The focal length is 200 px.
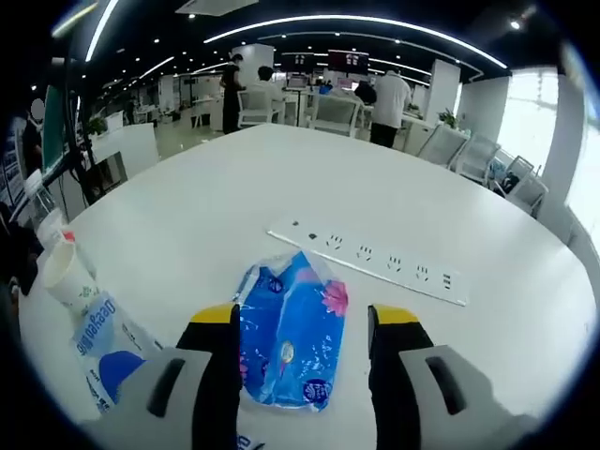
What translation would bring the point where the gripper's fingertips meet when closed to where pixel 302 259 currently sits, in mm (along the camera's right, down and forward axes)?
(-12, -20, 55)

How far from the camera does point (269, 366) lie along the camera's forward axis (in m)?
0.104

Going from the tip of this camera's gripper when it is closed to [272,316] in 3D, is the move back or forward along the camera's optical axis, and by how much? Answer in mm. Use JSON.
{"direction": "forward", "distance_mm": 22}

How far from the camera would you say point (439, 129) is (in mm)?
853

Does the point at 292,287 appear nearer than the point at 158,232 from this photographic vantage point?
Yes

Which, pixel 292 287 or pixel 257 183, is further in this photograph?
pixel 257 183

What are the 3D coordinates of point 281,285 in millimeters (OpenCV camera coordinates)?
(-20, 59, 176)

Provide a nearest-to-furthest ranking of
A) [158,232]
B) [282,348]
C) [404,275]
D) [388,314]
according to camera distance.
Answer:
[388,314] < [282,348] < [404,275] < [158,232]

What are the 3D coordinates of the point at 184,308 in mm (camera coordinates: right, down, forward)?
(-124, 91, 164)

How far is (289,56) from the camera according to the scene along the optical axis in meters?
2.469

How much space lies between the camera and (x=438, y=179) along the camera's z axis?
48.7 cm

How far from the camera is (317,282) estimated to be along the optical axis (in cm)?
17.0

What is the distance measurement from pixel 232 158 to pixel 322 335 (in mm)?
454

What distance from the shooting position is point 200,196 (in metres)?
0.325

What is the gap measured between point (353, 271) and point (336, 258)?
0.028 meters

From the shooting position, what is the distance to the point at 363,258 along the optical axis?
0.239 metres

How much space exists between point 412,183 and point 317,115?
5.644 ft

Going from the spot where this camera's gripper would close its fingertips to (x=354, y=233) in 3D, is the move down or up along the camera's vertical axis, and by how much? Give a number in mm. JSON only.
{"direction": "up", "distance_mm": 37}

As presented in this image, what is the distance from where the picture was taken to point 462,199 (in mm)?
410

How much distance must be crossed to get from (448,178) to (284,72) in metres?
3.378

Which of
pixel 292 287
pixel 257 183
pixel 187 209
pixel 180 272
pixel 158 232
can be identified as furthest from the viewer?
pixel 257 183

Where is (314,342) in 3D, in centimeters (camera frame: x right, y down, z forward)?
(0.8, 9.2, 13.0)

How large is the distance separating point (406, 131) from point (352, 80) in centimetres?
110.0

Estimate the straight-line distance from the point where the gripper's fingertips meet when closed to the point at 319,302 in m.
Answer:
0.031

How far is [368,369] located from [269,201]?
27.8cm

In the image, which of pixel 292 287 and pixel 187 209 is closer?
pixel 292 287

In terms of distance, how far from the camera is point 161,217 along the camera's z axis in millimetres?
272
